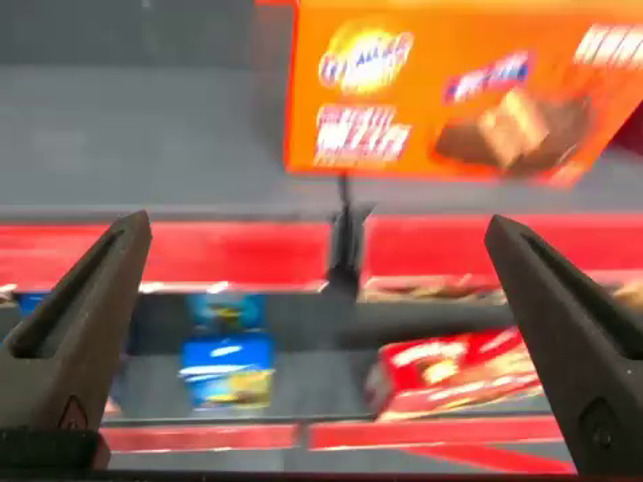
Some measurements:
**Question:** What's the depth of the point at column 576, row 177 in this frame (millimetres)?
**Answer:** 263

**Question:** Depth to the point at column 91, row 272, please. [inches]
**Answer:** 3.8

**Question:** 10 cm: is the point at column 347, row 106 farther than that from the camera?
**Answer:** yes

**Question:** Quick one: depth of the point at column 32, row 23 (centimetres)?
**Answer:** 34.1

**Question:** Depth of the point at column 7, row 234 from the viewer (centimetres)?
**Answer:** 21.8

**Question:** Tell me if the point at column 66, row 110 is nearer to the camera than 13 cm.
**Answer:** no

